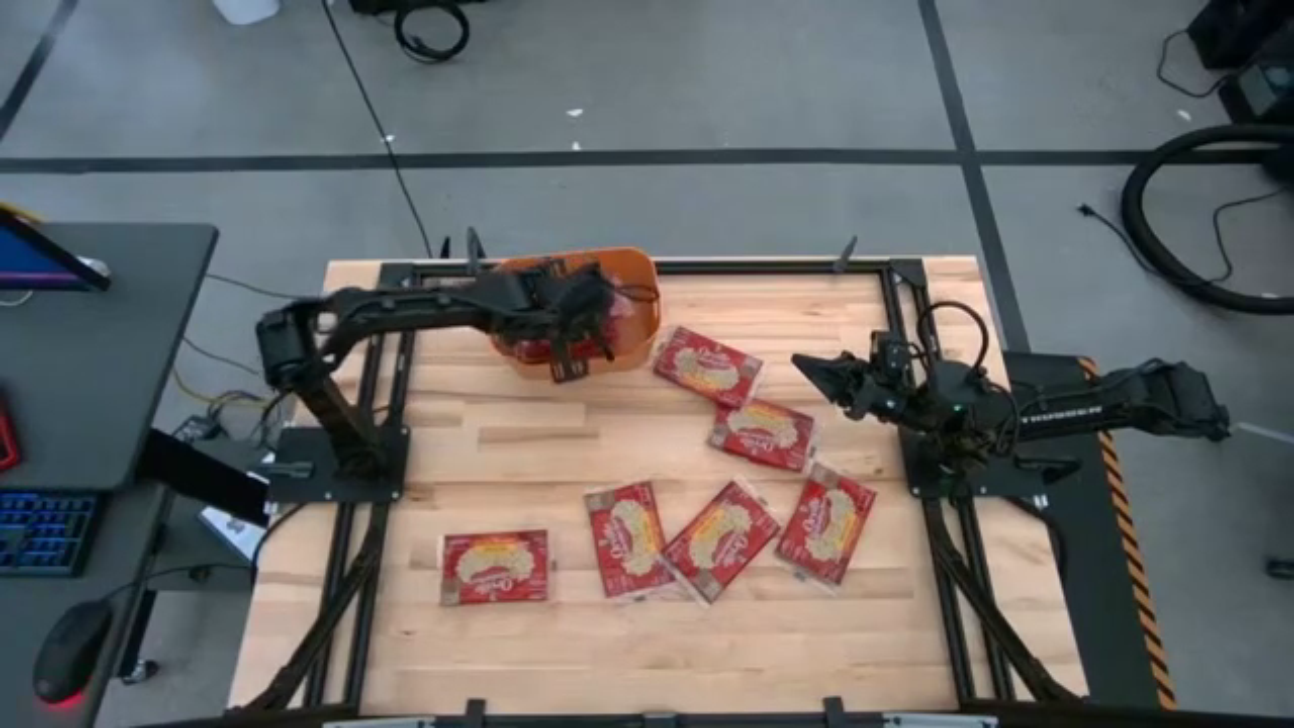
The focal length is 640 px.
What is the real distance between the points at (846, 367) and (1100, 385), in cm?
30.2
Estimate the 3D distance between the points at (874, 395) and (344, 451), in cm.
70.7
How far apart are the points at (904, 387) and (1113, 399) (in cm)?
23.5
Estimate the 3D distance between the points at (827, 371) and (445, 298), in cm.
49.6
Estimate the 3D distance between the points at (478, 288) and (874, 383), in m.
0.491
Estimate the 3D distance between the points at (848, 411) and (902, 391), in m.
0.106
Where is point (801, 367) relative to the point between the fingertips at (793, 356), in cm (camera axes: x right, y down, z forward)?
0.9, 1.4, -1.0
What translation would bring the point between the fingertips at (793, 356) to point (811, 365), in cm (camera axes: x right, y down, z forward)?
2.1, 1.1, -1.5
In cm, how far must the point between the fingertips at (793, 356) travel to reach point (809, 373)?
3.2
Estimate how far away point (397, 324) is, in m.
0.713
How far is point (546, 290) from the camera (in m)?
0.820
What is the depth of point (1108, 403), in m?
0.774
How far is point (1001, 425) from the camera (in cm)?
83.9
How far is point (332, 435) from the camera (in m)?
0.863
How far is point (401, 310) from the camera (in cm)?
70.7
